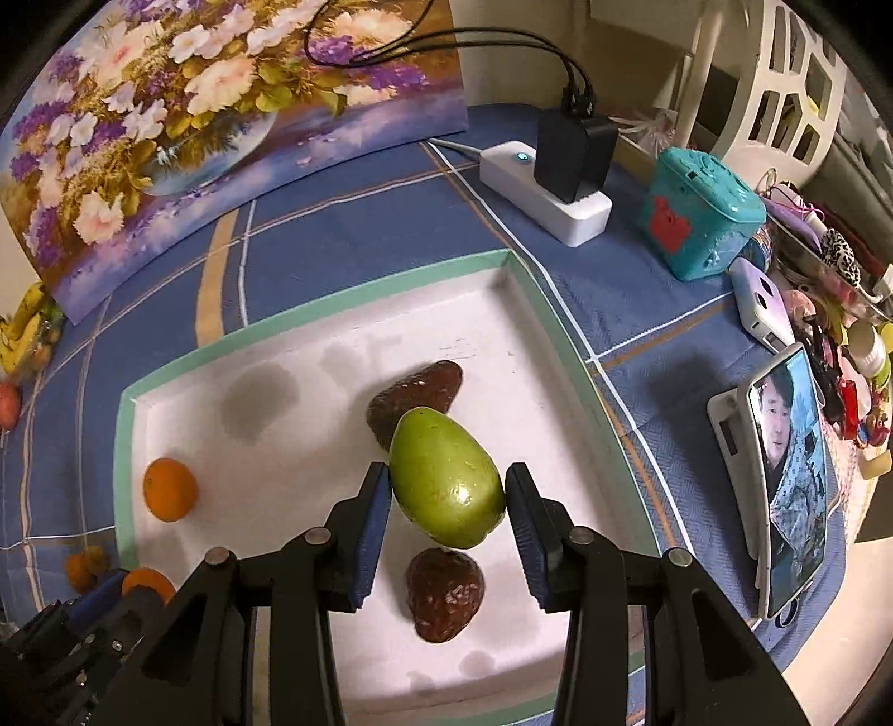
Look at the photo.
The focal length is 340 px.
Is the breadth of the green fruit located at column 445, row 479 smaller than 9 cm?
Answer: yes
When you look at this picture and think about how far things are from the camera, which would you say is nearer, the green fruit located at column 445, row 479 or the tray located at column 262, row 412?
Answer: Going with the green fruit.
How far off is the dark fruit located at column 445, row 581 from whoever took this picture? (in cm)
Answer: Roughly 11.8 cm from the viewpoint.
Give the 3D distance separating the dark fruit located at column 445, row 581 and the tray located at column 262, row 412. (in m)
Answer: Roughly 0.141 m.
